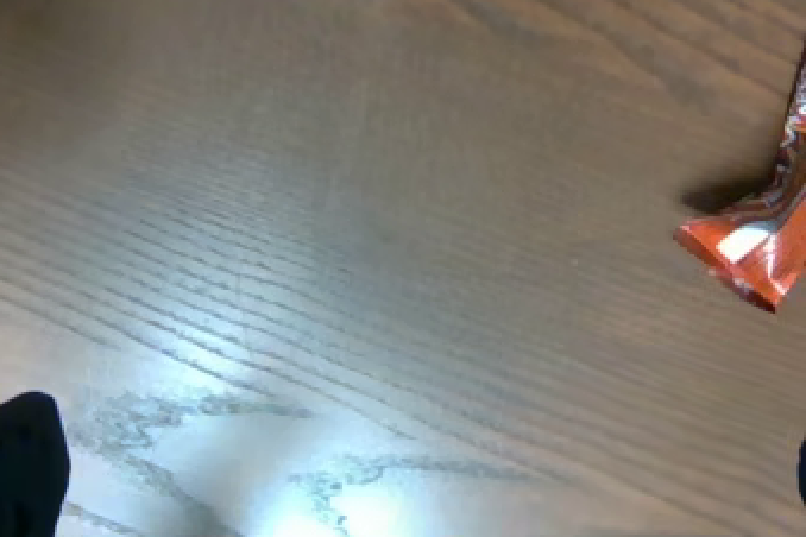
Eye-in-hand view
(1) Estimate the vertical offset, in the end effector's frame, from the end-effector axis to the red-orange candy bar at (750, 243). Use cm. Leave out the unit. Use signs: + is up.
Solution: -9.4
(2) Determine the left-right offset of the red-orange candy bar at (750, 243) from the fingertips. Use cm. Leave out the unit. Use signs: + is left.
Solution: -13.0
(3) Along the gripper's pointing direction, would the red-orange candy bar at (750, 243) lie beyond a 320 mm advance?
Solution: nope
